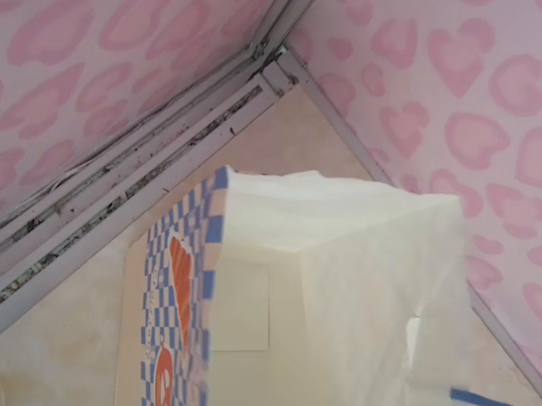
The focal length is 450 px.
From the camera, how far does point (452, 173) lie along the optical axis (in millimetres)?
545

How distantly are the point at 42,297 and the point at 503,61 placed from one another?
47.7 centimetres

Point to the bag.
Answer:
(327, 326)

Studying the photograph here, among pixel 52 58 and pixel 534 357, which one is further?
pixel 534 357

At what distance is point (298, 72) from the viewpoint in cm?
60.2

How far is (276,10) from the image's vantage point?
1.768 ft

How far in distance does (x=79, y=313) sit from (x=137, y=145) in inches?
7.19

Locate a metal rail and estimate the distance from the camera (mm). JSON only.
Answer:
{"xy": [5, 256], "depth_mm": 447}

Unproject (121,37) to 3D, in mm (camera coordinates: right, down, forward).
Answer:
(-111, -115, 340)

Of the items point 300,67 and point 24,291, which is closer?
point 24,291

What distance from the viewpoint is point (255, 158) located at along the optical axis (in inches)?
20.98

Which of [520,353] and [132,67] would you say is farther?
[520,353]

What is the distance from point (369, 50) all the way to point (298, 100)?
0.104 metres

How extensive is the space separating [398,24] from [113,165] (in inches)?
13.29

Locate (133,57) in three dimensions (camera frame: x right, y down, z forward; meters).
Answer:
(-0.114, -0.113, 0.382)

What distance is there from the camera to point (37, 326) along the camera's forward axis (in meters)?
0.411

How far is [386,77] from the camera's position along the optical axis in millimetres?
528

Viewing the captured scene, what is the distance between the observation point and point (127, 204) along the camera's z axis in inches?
18.90

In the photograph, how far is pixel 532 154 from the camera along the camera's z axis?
0.460 m
